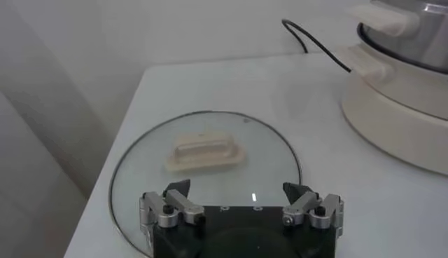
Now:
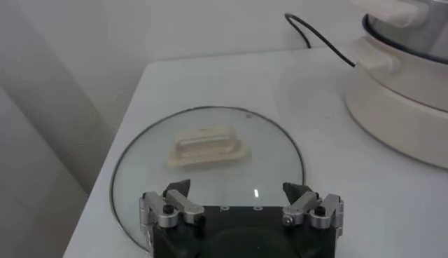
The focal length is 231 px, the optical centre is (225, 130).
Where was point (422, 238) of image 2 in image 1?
[415, 241]
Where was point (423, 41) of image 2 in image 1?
[415, 49]
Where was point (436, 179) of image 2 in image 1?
[429, 184]
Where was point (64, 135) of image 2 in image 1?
[62, 139]
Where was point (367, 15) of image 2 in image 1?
[361, 24]
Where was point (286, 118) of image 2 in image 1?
[283, 122]
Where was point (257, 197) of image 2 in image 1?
[254, 200]
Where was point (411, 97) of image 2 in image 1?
[405, 103]
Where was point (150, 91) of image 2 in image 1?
[149, 96]
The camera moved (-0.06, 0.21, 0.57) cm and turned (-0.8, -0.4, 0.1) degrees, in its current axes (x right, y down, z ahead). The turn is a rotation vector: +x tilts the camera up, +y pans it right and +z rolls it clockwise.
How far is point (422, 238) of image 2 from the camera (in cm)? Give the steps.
Match in image 1: (415, 241)
Lens distortion: small
Without the rotation = (415, 241) rotated by (0.8, 0.4, -0.1) degrees = (417, 237)
Parallax in x = 417 - 422 = -5 px, too small to triangulate
Depth by eye ≈ 25.5 cm
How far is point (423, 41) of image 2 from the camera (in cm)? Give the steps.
Match in image 1: (415, 49)
Lens distortion: small
Without the rotation = (415, 49) rotated by (0.8, 0.4, -0.1) degrees = (419, 45)
Parallax in x = 419 - 423 = -4 px, too small to triangulate
Depth by eye ≈ 27.1 cm
